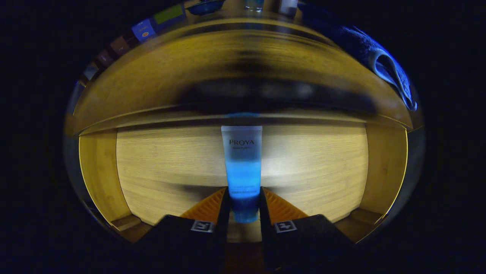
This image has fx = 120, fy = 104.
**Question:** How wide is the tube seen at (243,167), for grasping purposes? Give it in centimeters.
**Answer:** 3.2

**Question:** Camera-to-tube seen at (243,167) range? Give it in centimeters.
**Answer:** 10.8

